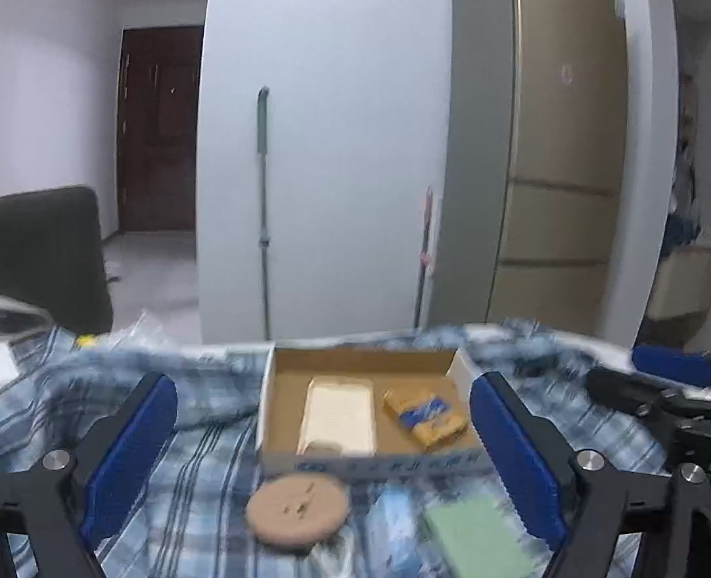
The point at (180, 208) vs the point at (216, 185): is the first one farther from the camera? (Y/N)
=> Y
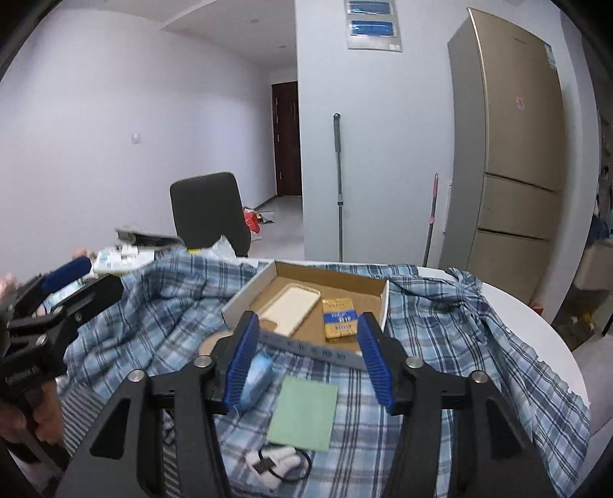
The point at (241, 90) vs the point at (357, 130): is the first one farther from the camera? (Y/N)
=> Y
